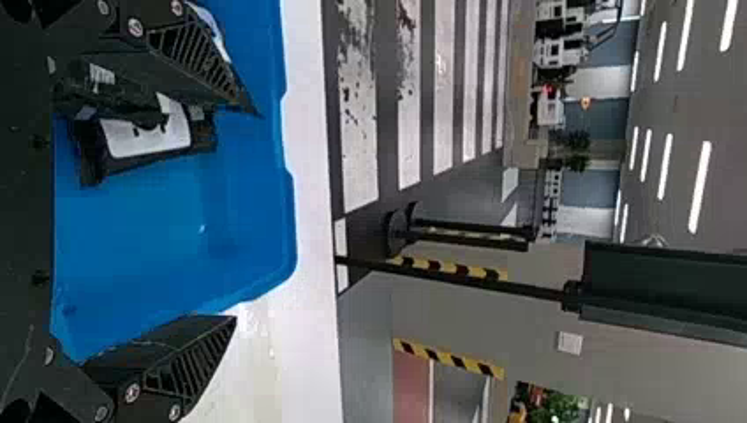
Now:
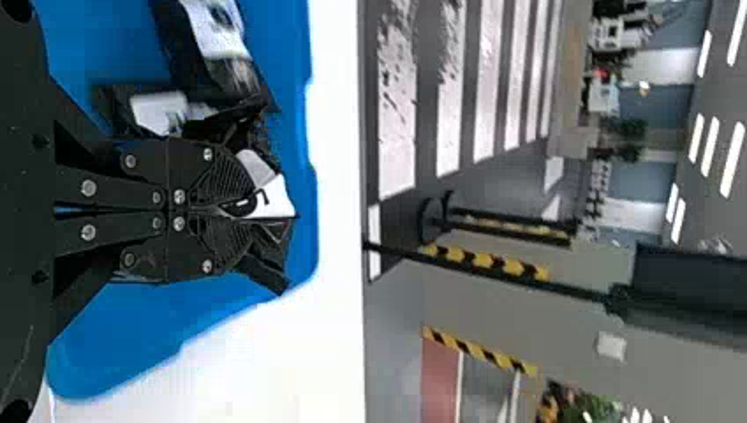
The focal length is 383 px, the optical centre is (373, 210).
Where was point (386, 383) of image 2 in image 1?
[359, 397]
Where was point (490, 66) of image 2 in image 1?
[445, 82]
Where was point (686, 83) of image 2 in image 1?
[621, 97]
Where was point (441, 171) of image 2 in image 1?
[403, 184]
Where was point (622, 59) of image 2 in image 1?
[565, 75]
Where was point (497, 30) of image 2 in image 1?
[450, 49]
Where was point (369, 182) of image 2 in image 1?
[334, 197]
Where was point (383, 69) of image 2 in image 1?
[343, 86]
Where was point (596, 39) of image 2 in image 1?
[540, 57]
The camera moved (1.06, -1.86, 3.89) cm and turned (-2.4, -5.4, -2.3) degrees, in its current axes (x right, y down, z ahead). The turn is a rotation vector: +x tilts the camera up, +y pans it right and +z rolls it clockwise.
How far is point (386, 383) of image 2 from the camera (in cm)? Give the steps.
Same point in image 1: (359, 397)
Lens distortion: small
Without the rotation = (359, 397) rotated by (2.4, 5.4, 2.3) degrees = (388, 378)
Parallax in y = 378 − 383 = -5 px, too small to triangulate
Depth by eye ≈ 246.6 cm
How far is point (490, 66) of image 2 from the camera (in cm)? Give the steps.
Same point in image 1: (445, 82)
Lens distortion: small
Without the rotation = (445, 82) rotated by (2.4, 5.4, 2.3) degrees = (490, 65)
Parallax in y = 65 − 66 = -1 px, too small to triangulate
Depth by eye ≈ 326.4 cm
